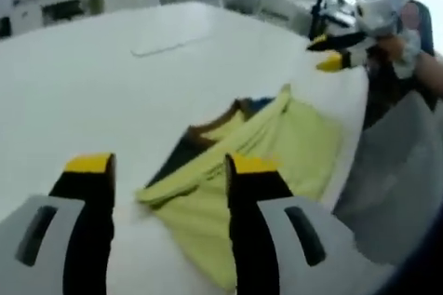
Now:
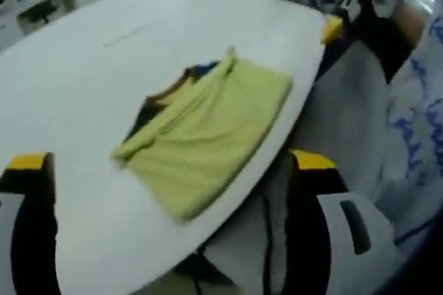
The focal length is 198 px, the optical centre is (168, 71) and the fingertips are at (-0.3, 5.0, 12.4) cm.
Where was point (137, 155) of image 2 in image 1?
[171, 203]
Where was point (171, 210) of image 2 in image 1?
[212, 278]
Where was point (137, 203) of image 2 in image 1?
[167, 264]
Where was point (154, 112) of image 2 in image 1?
[198, 148]
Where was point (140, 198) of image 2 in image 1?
[171, 259]
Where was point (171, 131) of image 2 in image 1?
[218, 176]
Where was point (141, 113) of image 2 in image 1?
[180, 148]
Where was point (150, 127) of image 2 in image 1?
[192, 167]
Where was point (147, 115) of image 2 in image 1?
[189, 152]
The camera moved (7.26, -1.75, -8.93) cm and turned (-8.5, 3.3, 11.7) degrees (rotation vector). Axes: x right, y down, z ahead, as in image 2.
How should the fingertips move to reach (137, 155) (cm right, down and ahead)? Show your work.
In image 1: (171, 203)
Lens distortion: too large to triangulate
Depth by eye ≈ 30.7 cm
Right of the camera ≈ -5.2 cm
Down from the camera ≈ 14.1 cm
Offset = (right, down, depth) - fingertips = (-5.2, 14.1, 30.7) - (-0.3, 5.0, 12.4) = (-4.9, 9.1, 18.3) cm
Would closing now pinch that exact spot? no
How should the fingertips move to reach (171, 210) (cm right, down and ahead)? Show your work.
In image 1: (212, 278)
Lens distortion: too large to triangulate
Depth by eye ≈ 23.2 cm
Right of the camera ≈ 0.4 cm
Down from the camera ≈ 19.7 cm
Offset = (right, down, depth) - fingertips = (0.4, 19.7, 23.2) - (-0.3, 5.0, 12.4) = (0.7, 14.7, 10.8) cm
Would closing now pinch that exact spot? no
